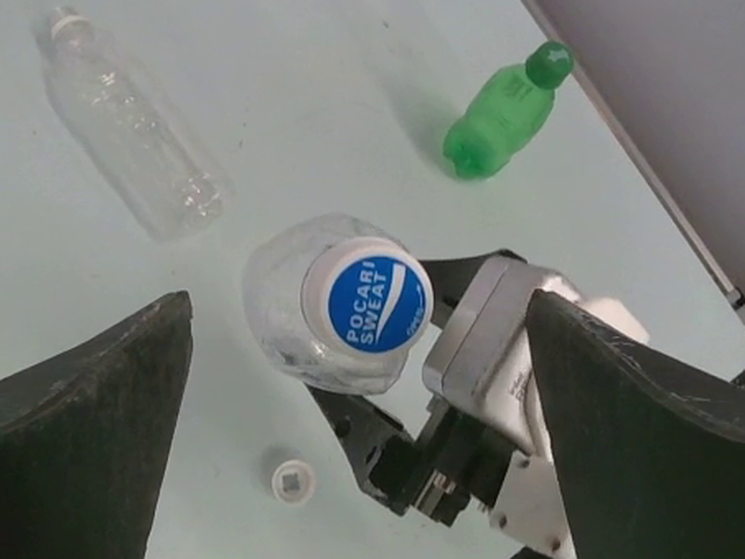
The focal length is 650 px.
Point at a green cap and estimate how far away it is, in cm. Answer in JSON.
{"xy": [549, 65], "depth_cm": 47.1}
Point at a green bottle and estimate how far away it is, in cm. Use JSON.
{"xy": [510, 111], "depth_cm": 52.1}
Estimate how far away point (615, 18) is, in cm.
70.5
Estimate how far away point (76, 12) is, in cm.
52.0
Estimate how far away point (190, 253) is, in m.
0.507
